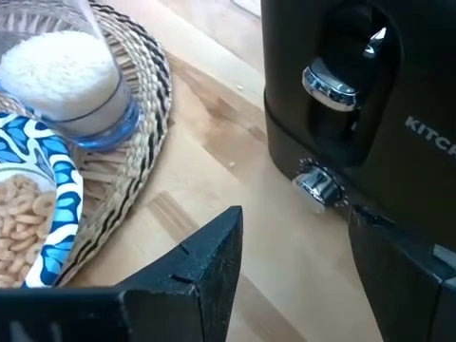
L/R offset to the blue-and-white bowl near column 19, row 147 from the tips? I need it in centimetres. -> 19.1 cm to the left
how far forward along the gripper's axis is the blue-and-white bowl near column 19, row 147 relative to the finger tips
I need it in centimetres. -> 11.3 cm
